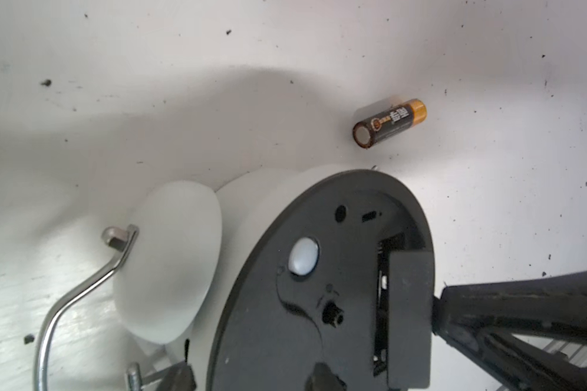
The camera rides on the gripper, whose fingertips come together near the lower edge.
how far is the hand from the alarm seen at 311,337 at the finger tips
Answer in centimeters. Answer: Around 4.4 cm.
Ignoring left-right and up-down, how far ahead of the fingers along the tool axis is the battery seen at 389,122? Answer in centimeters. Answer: Around 13.6 cm.
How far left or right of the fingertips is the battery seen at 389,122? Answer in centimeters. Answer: Right 7.4 cm.
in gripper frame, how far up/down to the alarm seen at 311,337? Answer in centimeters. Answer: Down 2.2 cm.
